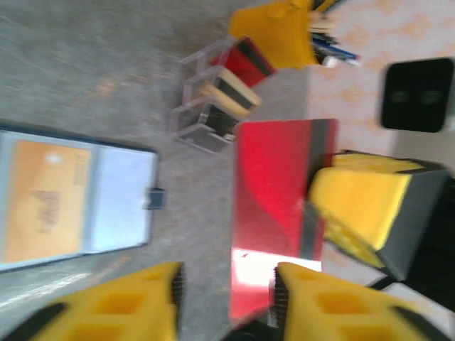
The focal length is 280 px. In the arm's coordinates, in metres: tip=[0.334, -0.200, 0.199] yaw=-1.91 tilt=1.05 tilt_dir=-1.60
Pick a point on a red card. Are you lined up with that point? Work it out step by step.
Red card: at (276, 185)
Where the gripper would land, going straight down: (6, 201)
Gap right in the image ≈ 0.032 m
Gap up in the image ≈ 0.025 m
Image right, in the arm's axes = (cos(yaw), sin(yaw)) = (cos(-1.91), sin(-1.91)) = (-0.333, -0.943)
Image up, in the arm's axes = (-sin(yaw), cos(yaw)) = (0.943, -0.333)
Move = gap right × image right + gap up × image up = 0.032 × (-0.333, -0.943) + 0.025 × (0.943, -0.333) = (0.013, -0.039) m
Target = tip + move = (0.334, -0.200) + (0.013, -0.039) = (0.347, -0.239) m
Length of the move = √(0.013² + (-0.039)²) = 0.041 m
Lined up (within 0.02 m)? 0.041 ≥ 0.02, so no
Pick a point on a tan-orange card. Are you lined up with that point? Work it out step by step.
Tan-orange card: at (46, 202)
Where the gripper would land, going straight down: (6, 201)
Gap right in the image ≈ 0.025 m
Gap up in the image ≈ -0.007 m
Image right, in the arm's axes = (cos(yaw), sin(yaw)) = (cos(-1.91), sin(-1.91)) = (-0.333, -0.943)
Image up, in the arm's axes = (-sin(yaw), cos(yaw)) = (0.943, -0.333)
Move = gap right × image right + gap up × image up = 0.025 × (-0.333, -0.943) + (-0.007) × (0.943, -0.333) = (-0.015, -0.021) m
Target = tip + move = (0.334, -0.200) + (-0.015, -0.021) = (0.319, -0.221) m
Length of the move = √((-0.015)² + (-0.021)²) = 0.026 m
Lined up (within 0.02 m)? 0.026 ≥ 0.02, so no
